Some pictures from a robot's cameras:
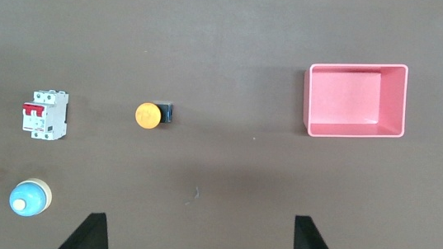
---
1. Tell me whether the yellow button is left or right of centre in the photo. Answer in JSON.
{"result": "left"}
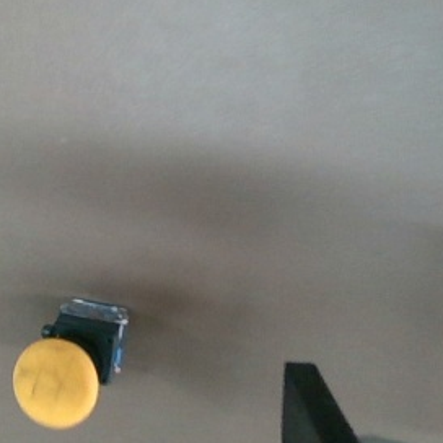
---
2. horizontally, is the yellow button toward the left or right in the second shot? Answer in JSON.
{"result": "left"}
